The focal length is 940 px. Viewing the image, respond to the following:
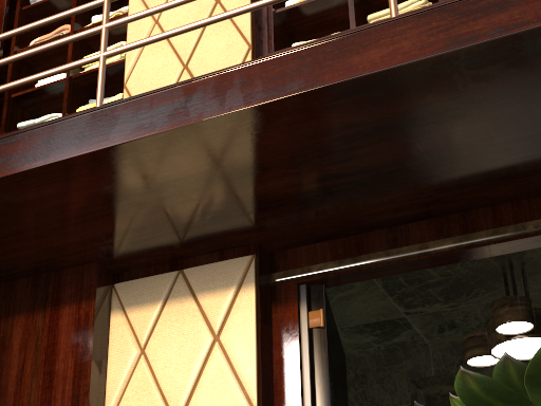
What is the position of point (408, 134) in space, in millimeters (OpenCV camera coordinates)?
(406, -201, 2806)

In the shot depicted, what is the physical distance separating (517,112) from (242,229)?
3.45 ft

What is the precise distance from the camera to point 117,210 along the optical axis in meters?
3.16

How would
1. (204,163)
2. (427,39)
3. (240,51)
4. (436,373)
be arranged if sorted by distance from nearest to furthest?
1. (427,39)
2. (204,163)
3. (240,51)
4. (436,373)

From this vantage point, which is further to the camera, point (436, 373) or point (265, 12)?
point (436, 373)

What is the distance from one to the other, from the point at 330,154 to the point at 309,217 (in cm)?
40

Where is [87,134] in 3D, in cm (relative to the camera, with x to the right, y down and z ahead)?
(-57, -21, 289)

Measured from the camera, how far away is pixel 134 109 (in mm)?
2851

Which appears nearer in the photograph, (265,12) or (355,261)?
(355,261)

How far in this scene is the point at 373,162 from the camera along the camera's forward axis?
2.93 metres

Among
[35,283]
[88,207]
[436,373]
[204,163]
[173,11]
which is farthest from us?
[436,373]

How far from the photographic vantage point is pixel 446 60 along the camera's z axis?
2503mm

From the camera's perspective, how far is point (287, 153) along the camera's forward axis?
2879 mm

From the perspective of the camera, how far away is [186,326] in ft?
10.9

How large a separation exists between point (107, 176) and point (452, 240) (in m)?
1.17

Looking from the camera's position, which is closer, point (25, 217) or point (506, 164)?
point (506, 164)

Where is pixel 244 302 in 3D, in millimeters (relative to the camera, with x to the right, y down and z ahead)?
(-91, 350, 3267)

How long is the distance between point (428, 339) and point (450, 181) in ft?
5.51

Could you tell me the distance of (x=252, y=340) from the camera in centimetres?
319

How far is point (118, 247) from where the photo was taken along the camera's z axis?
3.41m

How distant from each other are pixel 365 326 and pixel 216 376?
1361 millimetres

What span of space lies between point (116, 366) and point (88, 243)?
0.46 m

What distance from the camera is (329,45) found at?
265 centimetres
